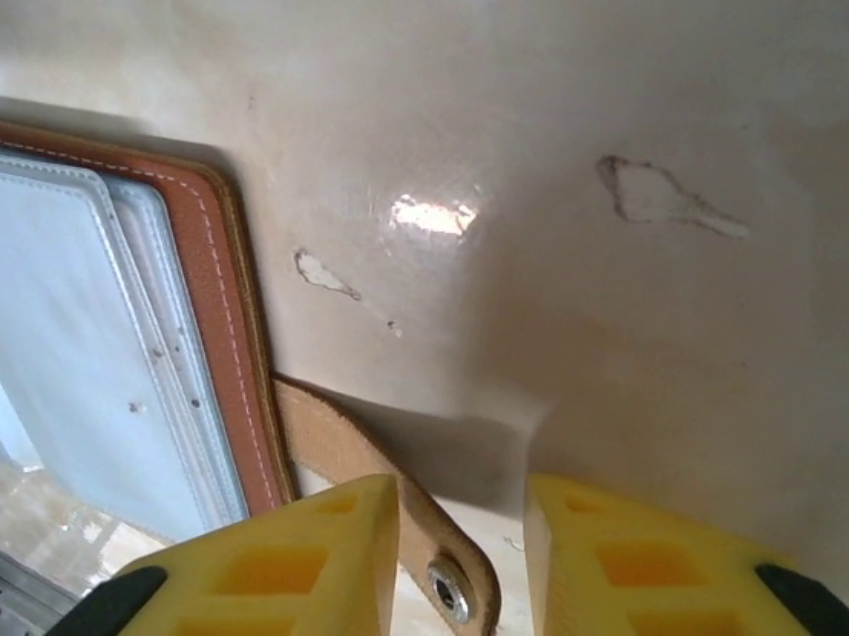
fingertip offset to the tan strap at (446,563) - Left: 0.003 m, then down: 0.012 m, then back: 0.001 m
